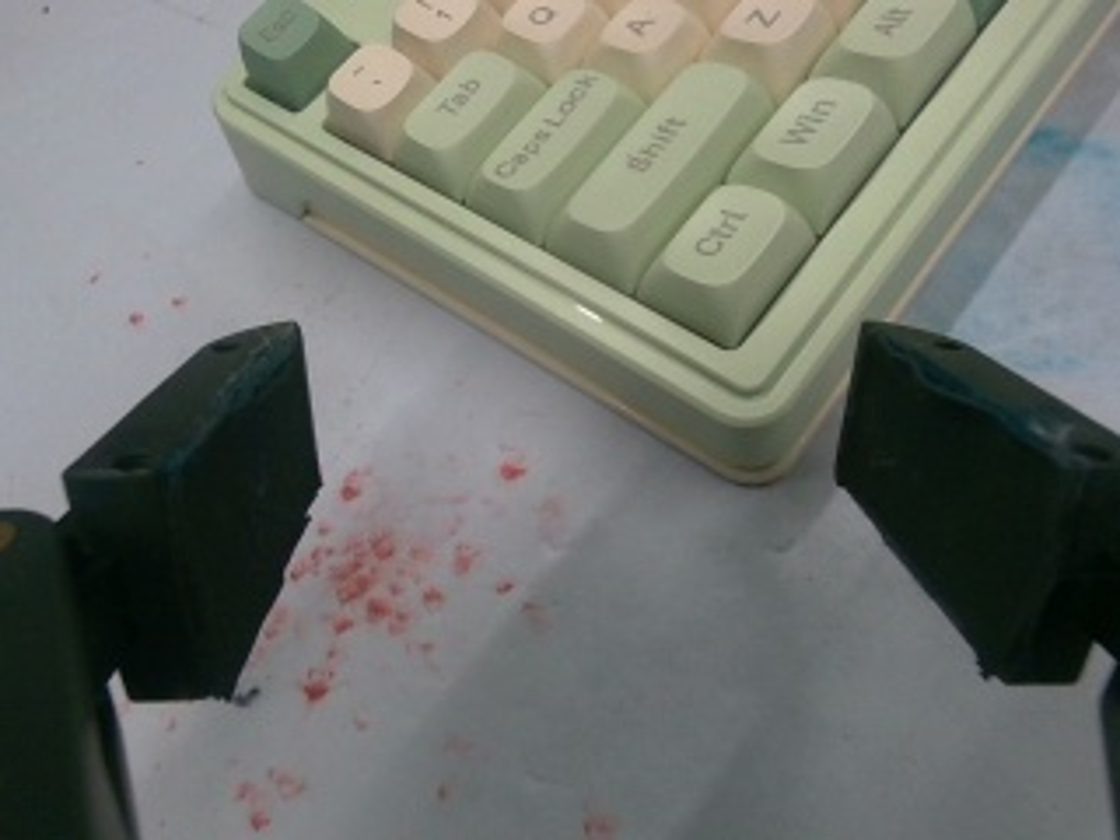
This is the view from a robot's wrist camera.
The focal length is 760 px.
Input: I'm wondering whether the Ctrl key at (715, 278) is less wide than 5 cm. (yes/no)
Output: Yes
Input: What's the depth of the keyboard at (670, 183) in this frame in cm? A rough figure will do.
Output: 12 cm
